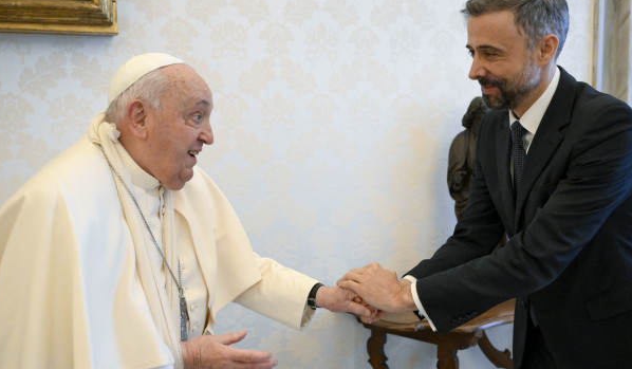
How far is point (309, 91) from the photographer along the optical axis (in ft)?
10.7

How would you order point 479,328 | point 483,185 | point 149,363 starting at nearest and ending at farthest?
point 149,363 < point 483,185 < point 479,328

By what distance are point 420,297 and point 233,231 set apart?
2.18 ft

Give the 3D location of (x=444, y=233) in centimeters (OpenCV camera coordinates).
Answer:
(69, 26, 369)

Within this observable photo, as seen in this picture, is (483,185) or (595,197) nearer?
(595,197)

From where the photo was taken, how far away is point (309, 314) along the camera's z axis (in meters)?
2.36

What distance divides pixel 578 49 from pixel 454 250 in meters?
1.98

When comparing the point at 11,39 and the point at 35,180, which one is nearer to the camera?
the point at 35,180

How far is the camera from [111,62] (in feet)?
9.46

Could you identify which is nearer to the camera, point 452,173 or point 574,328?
point 574,328

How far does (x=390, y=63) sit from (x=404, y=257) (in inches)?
39.6

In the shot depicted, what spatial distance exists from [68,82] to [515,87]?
1.79 m

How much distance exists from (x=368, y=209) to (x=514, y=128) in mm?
1327

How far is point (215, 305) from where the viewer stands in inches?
89.0

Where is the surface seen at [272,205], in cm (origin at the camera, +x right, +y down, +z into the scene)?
(-21, 10, 325)

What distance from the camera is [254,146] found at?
3180mm

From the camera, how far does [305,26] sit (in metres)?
3.23

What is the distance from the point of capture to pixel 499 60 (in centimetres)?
221

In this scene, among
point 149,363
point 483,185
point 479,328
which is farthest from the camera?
point 479,328

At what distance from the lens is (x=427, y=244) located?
12.0 ft

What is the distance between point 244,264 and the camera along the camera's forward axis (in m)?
2.33

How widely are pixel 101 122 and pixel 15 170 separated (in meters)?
0.97

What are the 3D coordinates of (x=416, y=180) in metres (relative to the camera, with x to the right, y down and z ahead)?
(0.53, -0.02, 3.58)
